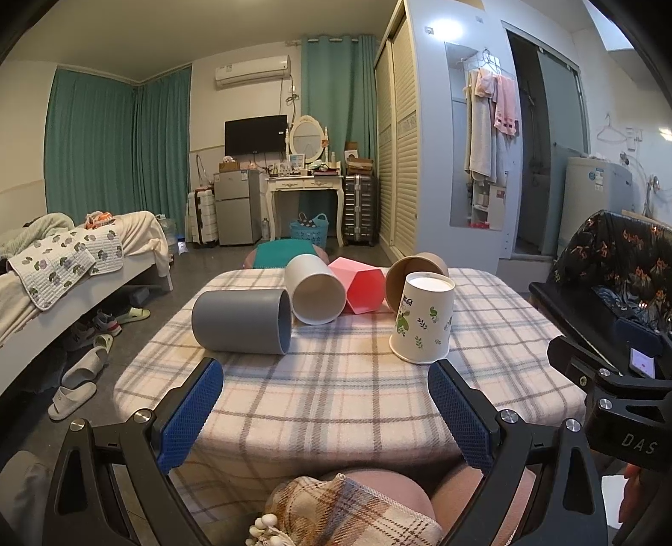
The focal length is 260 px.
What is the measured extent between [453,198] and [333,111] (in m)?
1.875

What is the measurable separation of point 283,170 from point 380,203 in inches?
41.88

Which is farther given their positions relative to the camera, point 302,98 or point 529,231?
point 302,98

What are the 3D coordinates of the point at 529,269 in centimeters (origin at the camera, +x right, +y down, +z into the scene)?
(137.1, -4.5, 150.1)

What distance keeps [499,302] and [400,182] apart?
1.595m

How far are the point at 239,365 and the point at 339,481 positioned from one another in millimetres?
167

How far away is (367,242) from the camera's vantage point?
2661mm

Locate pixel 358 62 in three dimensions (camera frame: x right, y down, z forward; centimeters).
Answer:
(28.2, -238.4, 225.7)

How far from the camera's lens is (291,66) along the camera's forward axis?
2298mm

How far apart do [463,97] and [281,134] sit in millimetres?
1994

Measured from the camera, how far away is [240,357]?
0.264 metres

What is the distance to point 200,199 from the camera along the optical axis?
247.0 centimetres

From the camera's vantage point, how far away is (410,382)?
0.231 m

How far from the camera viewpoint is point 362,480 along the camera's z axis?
0.481ft

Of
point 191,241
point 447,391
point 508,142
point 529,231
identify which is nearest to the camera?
point 447,391

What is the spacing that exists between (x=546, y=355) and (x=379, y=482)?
0.256m

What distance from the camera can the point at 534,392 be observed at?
7.52 inches

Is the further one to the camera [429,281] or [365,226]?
[365,226]

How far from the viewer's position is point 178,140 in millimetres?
2601

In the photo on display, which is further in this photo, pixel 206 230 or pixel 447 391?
pixel 206 230

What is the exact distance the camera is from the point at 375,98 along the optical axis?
241.0 cm

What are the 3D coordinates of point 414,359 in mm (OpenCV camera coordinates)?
(83, 90, 256)

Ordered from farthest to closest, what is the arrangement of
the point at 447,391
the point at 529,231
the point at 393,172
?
1. the point at 529,231
2. the point at 393,172
3. the point at 447,391
